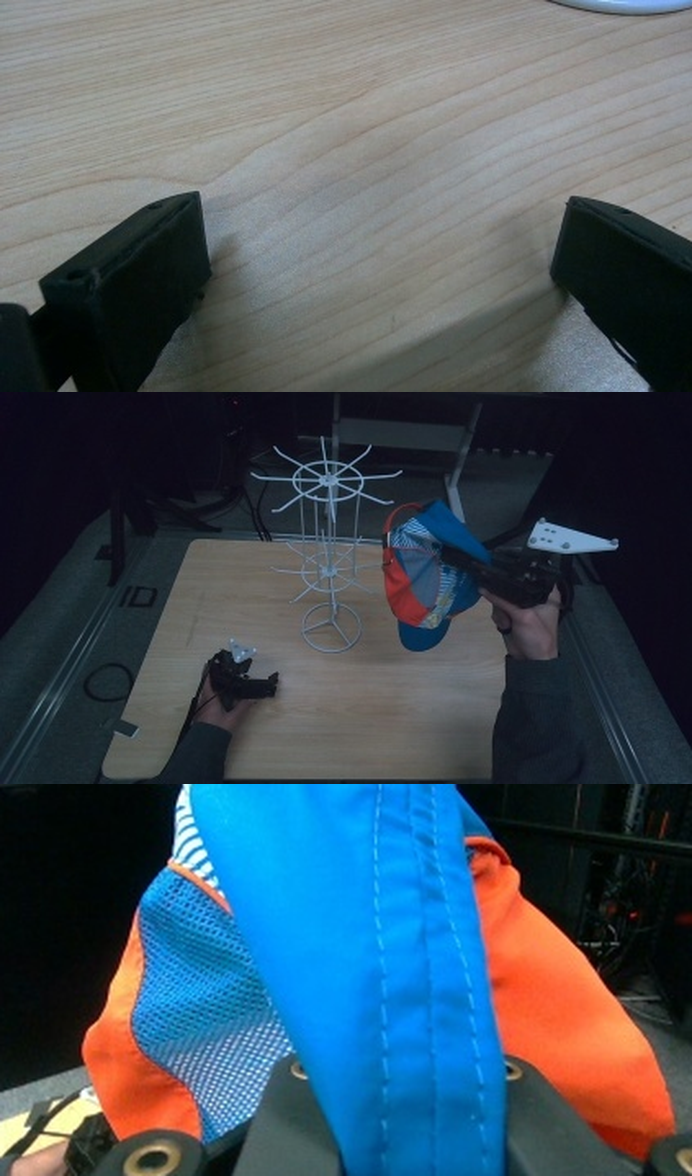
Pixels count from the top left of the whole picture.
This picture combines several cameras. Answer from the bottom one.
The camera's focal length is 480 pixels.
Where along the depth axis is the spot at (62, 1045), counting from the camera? 139.8cm
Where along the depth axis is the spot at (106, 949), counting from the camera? 133.2cm
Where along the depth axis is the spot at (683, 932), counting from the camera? 166.2cm
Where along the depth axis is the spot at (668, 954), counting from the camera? 180.2cm
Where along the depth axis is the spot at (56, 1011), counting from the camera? 134.2cm
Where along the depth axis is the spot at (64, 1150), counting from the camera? 44.0cm
